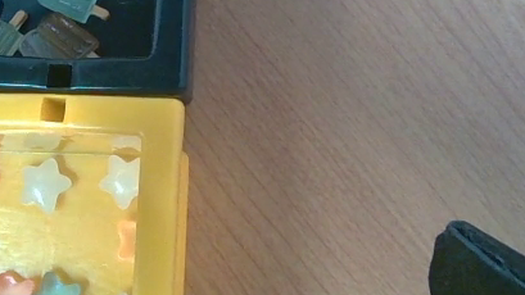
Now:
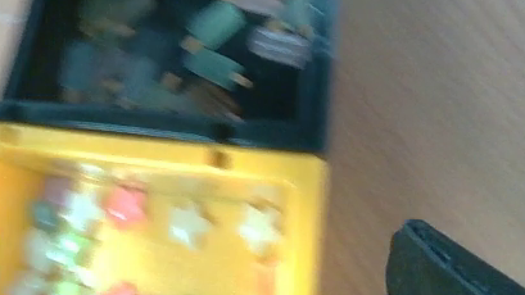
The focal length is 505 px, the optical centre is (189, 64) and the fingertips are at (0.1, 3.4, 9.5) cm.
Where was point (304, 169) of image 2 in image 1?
[159, 111]
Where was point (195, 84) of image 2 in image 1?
[47, 20]
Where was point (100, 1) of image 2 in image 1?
out of view
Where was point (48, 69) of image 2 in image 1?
out of view
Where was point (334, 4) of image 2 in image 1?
out of view
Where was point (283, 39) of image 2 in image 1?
out of view
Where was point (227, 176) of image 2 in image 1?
[71, 127]
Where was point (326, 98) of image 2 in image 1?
[184, 23]
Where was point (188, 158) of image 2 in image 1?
[22, 110]
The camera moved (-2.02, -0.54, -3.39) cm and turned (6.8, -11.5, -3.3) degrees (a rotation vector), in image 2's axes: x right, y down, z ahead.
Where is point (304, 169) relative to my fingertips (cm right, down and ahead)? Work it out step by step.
Same point in image 1: (159, 111)
Lens distortion: small
With the camera's turn undone = (159, 111) rotated by (-6.8, 11.5, 3.3) degrees = (257, 174)
Parallax in x = 257 - 304 = -47 px
Pixels from centre = 257 - 189 = 68 px
Depth = (focal length * move right - pixels from centre * move ahead) / parallax = (505 * (-2.02) - 68 * (-3.39)) / (-47) = (-1020.1 - (-230.52)) / (-47) = -789.58 / (-47) = 16.8 cm
Right of the camera = (x - centre x) * depth / focal length = (304 - 189) * 16.8 / 505 = 3.8 cm
Down from the camera = (y - centre y) * depth / focal length = (169 - 64) * 16.8 / 505 = 3.5 cm
From the fingertips = (right, down, depth) - fingertips = (3.8, 3.5, 16.8) - (0.1, 3.4, 9.5) = (3.7, 0.1, 7.3) cm
Is that point where the fingertips would close? no
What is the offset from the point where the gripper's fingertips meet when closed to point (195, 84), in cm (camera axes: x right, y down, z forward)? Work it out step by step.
Same point in image 1: (47, 20)
Lens distortion: small
With the camera's turn undone = (47, 20) rotated by (-6.8, 11.5, 3.3) degrees = (153, 76)
Parallax in x = 153 - 195 = -42 px
Pixels from centre = 153 - 189 = -36 px
Depth = (focal length * move right - pixels from centre * move ahead) / parallax = (505 * (-2.02) - (-36) * (-3.39)) / (-42) = (-1020.1 - 122.04) / (-42) = -1142.14 / (-42) = 27.2 cm
Right of the camera = (x - centre x) * depth / focal length = (195 - 189) * 27.2 / 505 = 0.3 cm
Down from the camera = (y - centre y) * depth / focal length = (84 - 64) * 27.2 / 505 = 1.1 cm
From the fingertips = (right, down, depth) - fingertips = (0.3, 1.1, 27.2) - (0.1, 3.4, 9.5) = (0.2, -2.3, 17.7) cm
Is that point where the fingertips would close? no
